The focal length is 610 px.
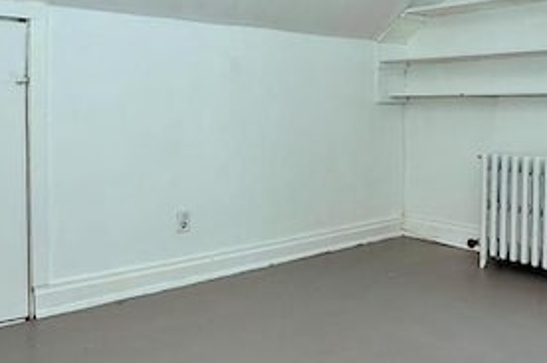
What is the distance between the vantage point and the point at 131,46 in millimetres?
3406

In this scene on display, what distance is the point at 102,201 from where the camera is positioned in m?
3.38

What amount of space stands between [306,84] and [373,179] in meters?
0.95

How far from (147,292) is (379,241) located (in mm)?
1822

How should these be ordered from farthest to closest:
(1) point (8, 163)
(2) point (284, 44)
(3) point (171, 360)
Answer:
(2) point (284, 44), (1) point (8, 163), (3) point (171, 360)

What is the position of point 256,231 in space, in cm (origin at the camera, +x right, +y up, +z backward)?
(-9, -31, -400)

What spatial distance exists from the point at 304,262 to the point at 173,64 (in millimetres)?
1526

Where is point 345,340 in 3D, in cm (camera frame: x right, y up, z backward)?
(33, -69, -272)

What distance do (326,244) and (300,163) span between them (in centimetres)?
62

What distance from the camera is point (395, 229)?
4.74 m

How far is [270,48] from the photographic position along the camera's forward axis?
3956mm

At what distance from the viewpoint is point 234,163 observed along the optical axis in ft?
12.7

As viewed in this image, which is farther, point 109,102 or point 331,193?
point 331,193

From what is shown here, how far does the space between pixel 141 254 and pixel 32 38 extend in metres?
1.27

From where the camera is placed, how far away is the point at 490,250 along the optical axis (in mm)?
3743

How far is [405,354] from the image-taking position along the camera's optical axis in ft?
8.32

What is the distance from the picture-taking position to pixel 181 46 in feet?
11.7

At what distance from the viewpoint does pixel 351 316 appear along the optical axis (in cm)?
302

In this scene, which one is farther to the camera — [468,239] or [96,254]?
[468,239]

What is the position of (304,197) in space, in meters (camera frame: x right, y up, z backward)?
(0.23, -0.10, -4.22)

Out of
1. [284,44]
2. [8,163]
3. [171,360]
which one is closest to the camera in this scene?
[171,360]

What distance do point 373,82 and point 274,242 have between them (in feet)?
4.75

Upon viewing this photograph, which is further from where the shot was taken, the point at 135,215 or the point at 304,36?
the point at 304,36
